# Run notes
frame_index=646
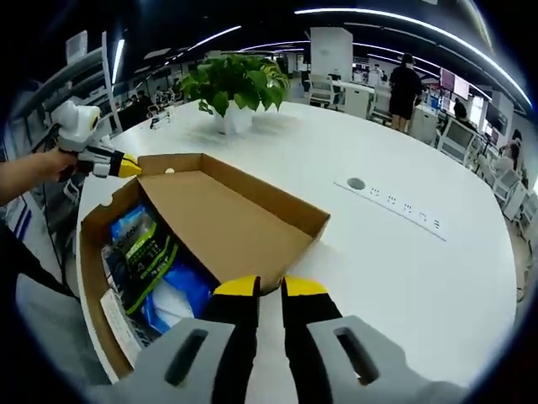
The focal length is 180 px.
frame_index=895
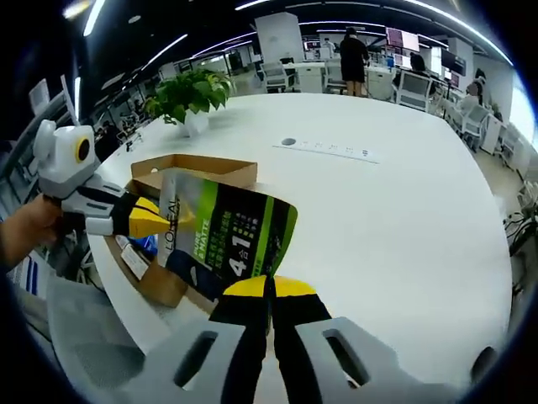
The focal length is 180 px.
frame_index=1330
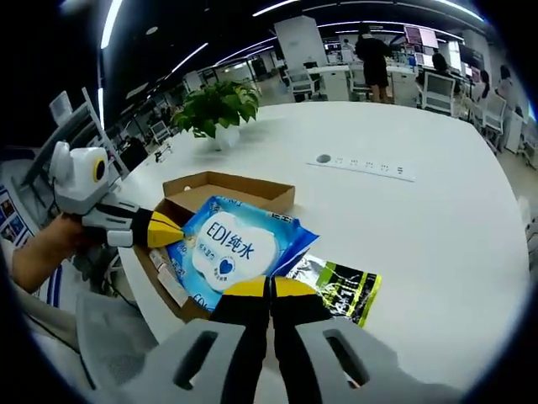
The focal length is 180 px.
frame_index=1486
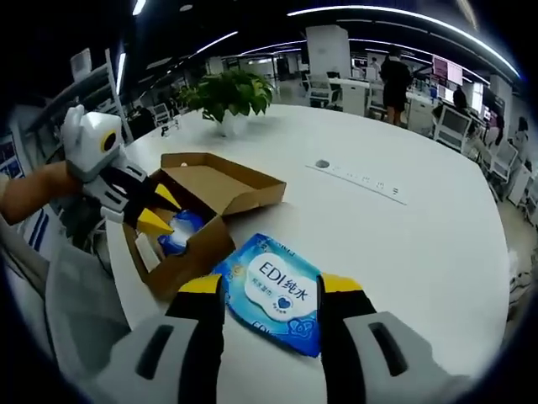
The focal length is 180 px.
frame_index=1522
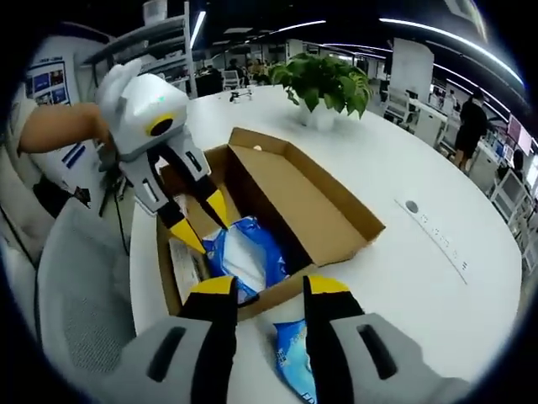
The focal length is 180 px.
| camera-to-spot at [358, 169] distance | 425 mm |
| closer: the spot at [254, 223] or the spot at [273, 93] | the spot at [254, 223] |
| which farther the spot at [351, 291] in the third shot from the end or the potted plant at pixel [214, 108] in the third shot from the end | the potted plant at pixel [214, 108] in the third shot from the end |
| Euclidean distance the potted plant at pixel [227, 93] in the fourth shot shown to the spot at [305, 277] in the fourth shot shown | 653 mm |
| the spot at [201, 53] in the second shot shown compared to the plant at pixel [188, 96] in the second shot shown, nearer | the plant at pixel [188, 96] in the second shot shown |
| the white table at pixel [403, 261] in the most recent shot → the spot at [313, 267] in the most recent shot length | 212 mm |
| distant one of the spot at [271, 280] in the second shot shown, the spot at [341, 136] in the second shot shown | the spot at [341, 136] in the second shot shown |
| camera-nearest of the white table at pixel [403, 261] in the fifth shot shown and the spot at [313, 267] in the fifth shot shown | the spot at [313, 267] in the fifth shot shown |
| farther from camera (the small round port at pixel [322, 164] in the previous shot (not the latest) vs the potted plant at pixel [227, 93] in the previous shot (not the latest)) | the potted plant |
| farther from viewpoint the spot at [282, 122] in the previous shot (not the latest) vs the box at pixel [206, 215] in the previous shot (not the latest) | the spot at [282, 122] in the previous shot (not the latest) |
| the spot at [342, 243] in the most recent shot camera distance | 214 mm |
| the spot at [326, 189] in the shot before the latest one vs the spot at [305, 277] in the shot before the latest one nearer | the spot at [305, 277] in the shot before the latest one |
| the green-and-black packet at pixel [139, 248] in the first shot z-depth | 193 mm |
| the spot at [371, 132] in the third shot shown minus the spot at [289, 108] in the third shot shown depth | -425 mm |
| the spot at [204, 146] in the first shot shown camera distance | 533 mm |
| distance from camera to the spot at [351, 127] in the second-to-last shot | 663 mm |
